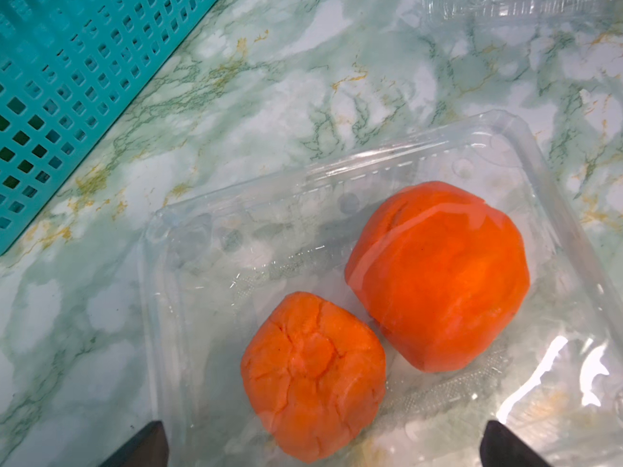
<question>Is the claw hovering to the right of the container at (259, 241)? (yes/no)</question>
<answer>Yes</answer>
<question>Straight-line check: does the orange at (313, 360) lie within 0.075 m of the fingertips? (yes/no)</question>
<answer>Yes</answer>
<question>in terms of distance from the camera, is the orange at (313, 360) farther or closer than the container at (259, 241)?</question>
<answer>Closer</answer>
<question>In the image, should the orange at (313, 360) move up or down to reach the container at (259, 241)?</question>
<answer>Up</answer>
